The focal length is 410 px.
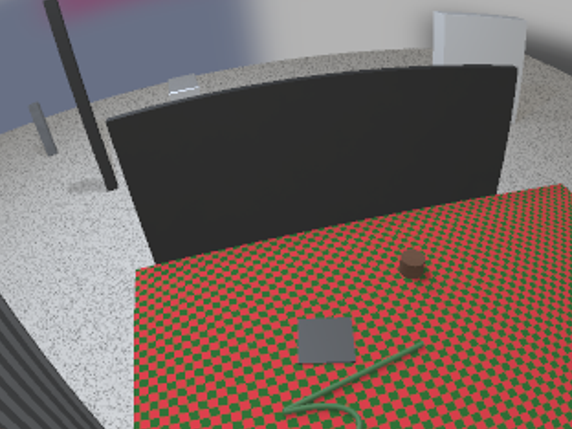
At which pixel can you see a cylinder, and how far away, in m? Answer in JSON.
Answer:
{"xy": [411, 263], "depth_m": 0.541}

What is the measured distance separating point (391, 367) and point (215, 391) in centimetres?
20.1

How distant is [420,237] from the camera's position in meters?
0.62

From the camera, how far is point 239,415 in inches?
15.59

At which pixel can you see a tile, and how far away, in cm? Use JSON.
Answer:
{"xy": [325, 341], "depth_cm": 46.9}

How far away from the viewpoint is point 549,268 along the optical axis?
0.55m

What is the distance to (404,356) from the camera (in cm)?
44.6

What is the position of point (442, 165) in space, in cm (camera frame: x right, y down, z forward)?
(35.8, -11.9, 90.4)

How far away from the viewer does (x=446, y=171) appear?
3.001ft

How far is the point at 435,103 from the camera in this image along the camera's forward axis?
0.81m

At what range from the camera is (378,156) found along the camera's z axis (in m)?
0.85

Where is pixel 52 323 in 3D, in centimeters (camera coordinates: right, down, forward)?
(-100.3, 44.7, 153.2)

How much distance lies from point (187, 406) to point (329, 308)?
0.699 ft

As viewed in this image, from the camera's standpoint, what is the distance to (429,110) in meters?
0.82
